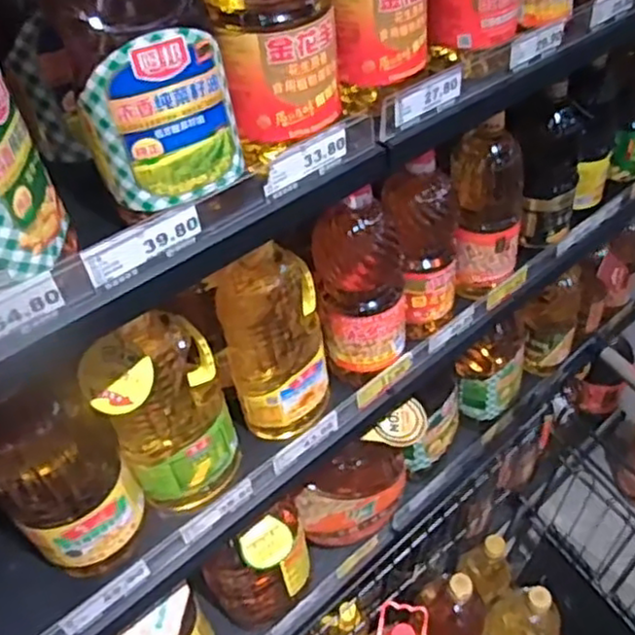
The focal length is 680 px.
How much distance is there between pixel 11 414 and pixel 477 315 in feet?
1.906

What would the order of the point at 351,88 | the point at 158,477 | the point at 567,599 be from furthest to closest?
the point at 567,599
the point at 158,477
the point at 351,88

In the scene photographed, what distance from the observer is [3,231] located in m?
0.449

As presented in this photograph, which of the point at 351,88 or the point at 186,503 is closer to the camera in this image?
the point at 351,88

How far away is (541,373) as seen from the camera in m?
1.310

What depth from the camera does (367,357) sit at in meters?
0.843

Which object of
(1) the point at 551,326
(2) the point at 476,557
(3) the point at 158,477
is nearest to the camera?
(3) the point at 158,477

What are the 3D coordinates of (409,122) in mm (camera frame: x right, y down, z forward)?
(89, -186, 632)

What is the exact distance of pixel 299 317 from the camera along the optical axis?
29.44 inches

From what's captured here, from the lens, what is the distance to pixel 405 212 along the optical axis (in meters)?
0.801

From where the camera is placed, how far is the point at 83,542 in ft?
2.310

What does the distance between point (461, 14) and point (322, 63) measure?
0.640 feet

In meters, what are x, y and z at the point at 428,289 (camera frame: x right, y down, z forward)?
(0.146, -0.037, 0.870)

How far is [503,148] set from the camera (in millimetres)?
833

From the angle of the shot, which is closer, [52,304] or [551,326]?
[52,304]

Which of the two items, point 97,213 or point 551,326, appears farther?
point 551,326

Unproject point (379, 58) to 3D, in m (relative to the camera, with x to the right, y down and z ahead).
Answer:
(0.058, -0.236, 0.608)

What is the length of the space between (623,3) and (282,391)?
2.015 feet

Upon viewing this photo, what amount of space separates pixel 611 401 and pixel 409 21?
134.2 cm

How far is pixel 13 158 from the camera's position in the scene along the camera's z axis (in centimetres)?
45.2

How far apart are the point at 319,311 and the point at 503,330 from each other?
0.462 metres

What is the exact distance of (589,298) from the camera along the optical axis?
1.284 metres

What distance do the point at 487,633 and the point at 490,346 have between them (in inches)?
17.77
